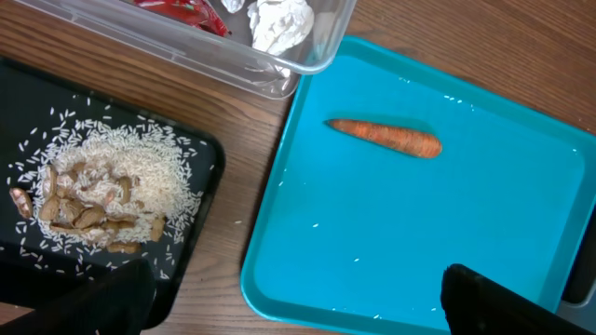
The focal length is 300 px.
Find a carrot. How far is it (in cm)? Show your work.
Position in the image: (413, 142)
Endpoints: (327, 121), (441, 149)
Size in pixels = √((441 − 327)² + (149 − 121)²) = 117 px
Actual size ≈ 12.5 cm
Depth = focal length × actual size ÷ size in pixels = 300 × 12.5 ÷ 117 = 32.1 cm
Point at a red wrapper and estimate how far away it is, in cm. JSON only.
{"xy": [201, 18], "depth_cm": 25.1}
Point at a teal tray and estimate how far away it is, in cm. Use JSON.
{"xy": [377, 215], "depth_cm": 33.9}
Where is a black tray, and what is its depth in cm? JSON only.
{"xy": [35, 92], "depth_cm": 25.6}
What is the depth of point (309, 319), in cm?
32.7
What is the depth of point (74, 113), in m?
0.264
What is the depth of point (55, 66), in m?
0.261
